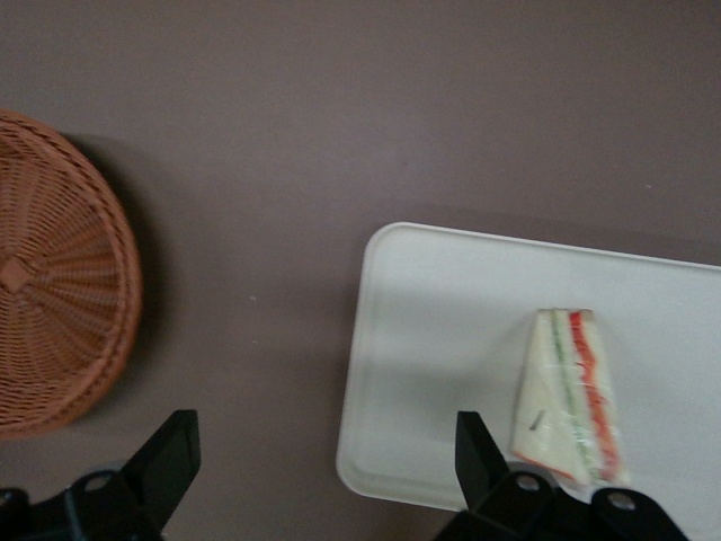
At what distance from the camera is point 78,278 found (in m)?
0.409

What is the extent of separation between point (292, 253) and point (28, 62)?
302 millimetres

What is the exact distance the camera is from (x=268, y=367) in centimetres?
42.4

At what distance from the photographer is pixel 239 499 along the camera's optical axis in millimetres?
444

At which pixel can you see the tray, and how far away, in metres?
(438, 361), 0.408 metres

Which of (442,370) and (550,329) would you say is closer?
(550,329)

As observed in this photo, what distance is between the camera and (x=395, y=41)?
37.9cm

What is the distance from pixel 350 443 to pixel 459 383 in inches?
4.71

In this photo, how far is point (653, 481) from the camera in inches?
15.96

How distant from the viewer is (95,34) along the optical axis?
39.8 cm

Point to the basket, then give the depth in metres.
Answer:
(56, 304), 0.413 metres

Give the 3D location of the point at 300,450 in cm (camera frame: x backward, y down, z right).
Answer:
(-43.2, 17.2, -6.3)

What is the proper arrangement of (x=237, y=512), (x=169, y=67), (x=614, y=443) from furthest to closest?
(x=237, y=512) → (x=169, y=67) → (x=614, y=443)

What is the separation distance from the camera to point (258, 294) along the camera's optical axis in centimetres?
41.5

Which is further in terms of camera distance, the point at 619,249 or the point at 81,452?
the point at 81,452

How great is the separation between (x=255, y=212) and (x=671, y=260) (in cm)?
37.5

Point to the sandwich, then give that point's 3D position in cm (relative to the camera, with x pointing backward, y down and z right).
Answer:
[569,395], at (-34.1, 9.3, 16.2)

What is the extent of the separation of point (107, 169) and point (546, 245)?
411 millimetres

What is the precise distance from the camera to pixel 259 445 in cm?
43.5

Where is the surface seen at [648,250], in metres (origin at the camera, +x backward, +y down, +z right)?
(-0.383, -0.023, 0.251)
